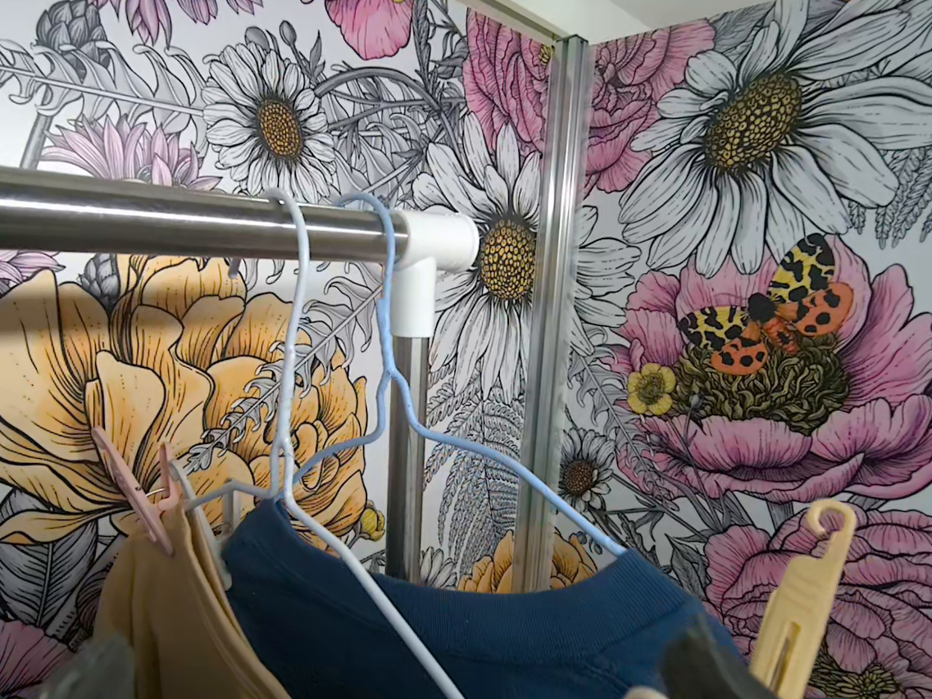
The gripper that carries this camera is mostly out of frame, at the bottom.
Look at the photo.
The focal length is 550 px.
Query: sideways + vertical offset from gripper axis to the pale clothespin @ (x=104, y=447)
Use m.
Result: left 0.214 metres, down 0.143 metres
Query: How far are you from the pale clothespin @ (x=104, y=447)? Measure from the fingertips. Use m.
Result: 0.365 metres
